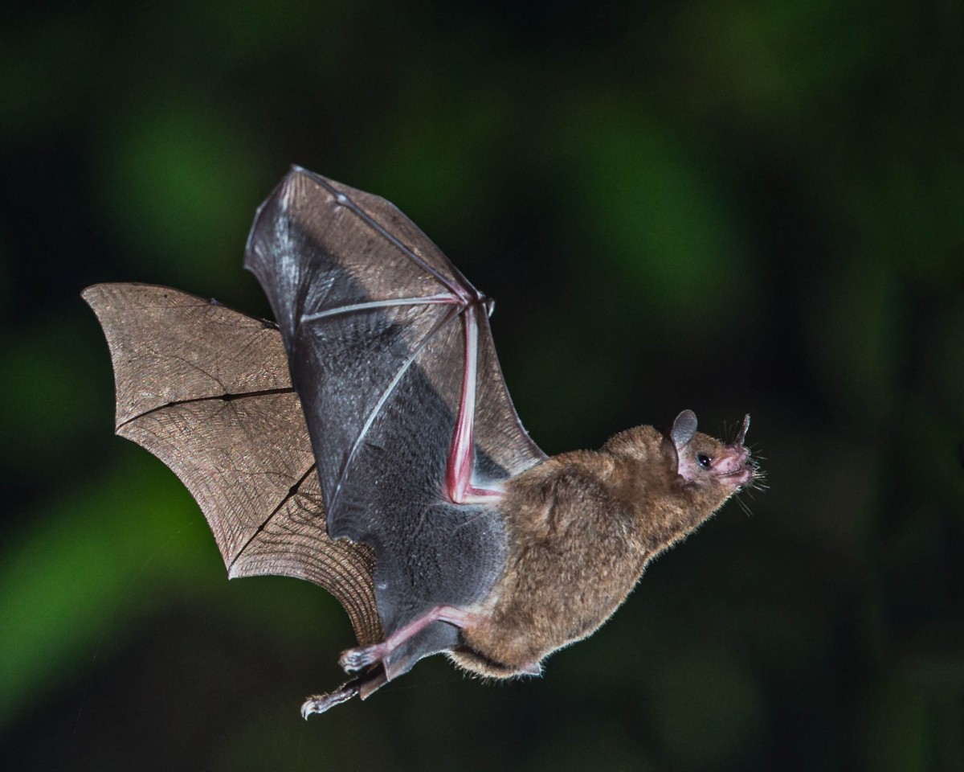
Tell me the distance from the viewpoint to the flying bat at pixel (396,447).
(A) 0.269 metres
(B) 0.126 metres
(C) 0.577 metres
(D) 1.238 metres
Answer: A
Tell me the distance from the viewpoint to the spot at pixel (593,592).
(A) 0.442 metres
(B) 0.261 metres
(C) 0.091 metres
(D) 0.154 metres
Answer: B
Tell me the distance from the viewpoint to the spot at pixel (544,478).
(A) 0.497 metres
(B) 0.264 metres
Answer: B
Tell me the distance from the viewpoint to the spot at pixel (235,512).
(A) 0.193 metres
(B) 0.301 metres
Answer: B
